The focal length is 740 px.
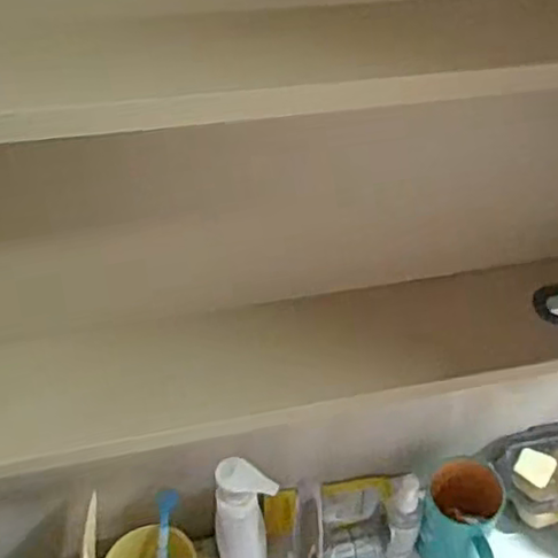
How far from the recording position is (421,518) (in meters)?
0.760

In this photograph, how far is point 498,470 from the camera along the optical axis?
0.788 meters

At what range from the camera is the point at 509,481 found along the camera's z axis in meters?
0.787

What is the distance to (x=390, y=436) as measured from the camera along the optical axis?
32.22 inches

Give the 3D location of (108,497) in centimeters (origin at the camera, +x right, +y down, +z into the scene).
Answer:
(-16.8, 22.3, 77.9)

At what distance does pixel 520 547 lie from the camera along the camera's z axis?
0.810 meters

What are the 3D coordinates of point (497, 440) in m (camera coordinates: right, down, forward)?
(0.251, 0.184, 0.816)

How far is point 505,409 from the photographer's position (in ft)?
2.722

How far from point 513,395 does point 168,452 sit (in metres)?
0.394

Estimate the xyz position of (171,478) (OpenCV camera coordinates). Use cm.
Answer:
(-10.7, 20.9, 79.4)

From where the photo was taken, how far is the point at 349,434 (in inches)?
32.13

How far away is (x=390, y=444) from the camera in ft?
2.685

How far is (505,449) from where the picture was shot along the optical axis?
0.813 m

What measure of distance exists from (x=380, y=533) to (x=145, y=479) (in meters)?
0.249
